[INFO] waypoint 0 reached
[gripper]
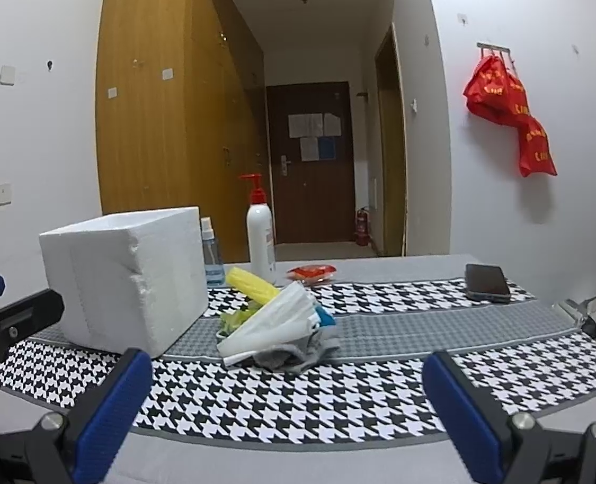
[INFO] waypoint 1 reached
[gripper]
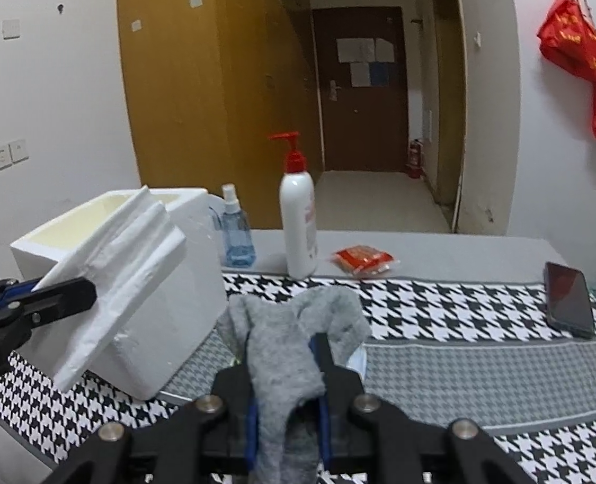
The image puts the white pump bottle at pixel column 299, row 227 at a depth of 0.42 m.
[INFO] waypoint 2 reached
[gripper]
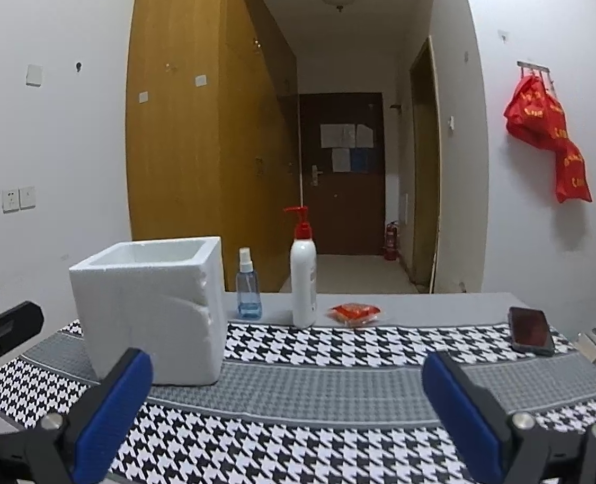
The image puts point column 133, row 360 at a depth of 0.09 m.
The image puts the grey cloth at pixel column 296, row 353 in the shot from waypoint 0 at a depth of 0.32 m.
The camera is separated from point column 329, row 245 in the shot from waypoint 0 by 3.94 m.
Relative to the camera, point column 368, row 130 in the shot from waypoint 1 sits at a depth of 3.66 m.
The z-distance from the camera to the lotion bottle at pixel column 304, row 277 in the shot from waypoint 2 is 0.51 m.
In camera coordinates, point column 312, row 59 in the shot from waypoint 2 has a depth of 3.70 m.
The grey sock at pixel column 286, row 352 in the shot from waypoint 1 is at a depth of 0.09 m.
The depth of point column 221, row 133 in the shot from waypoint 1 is 1.44 m.
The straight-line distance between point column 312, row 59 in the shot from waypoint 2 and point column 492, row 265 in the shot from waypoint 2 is 3.49 m.
